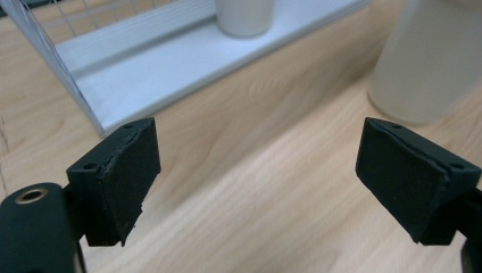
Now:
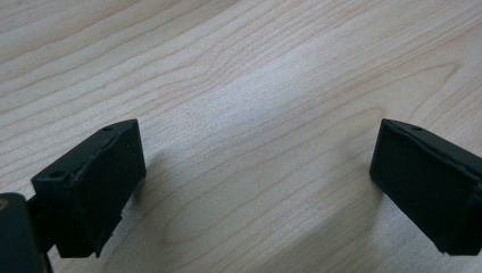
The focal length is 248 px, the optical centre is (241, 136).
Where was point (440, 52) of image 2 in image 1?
[326, 238]
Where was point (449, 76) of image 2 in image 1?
[332, 262]
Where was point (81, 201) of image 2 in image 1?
on the gripper
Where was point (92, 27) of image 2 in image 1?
hidden
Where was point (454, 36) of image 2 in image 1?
[336, 221]
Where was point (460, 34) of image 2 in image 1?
[341, 218]
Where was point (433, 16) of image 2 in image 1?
[322, 202]
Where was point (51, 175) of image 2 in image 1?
on the gripper
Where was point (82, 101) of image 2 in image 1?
out of view
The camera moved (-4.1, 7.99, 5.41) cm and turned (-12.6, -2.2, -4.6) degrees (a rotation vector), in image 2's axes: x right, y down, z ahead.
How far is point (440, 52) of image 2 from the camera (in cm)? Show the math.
Same point in image 1: (326, 238)
Lens distortion: small
Corrected for the turn = (326, 238) rotated by (12.6, 2.2, 4.6) degrees = (325, 186)
Shift in y = 186 - 52 = 134 px
Pixels from centre = 186 - 136 = 50 px
Depth = (focal length * move down - pixels from centre * move ahead) / shift = (248 * 7.99 - 50 * 5.41) / 134 = (1981.52 - 270.5) / 134 = 1711.02 / 134 = 12.8 cm
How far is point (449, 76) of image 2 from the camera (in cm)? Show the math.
Same point in image 1: (332, 262)
Lens distortion: small
Corrected for the turn = (332, 262) rotated by (12.6, 2.2, 4.6) degrees = (327, 207)
Shift in y = 207 - 76 = 131 px
Pixels from centre = 207 - 136 = 71 px
Depth = (focal length * move down - pixels from centre * move ahead) / shift = (248 * 7.99 - 71 * 5.41) / 131 = (1981.52 - 384.11) / 131 = 1597.41 / 131 = 12.2 cm
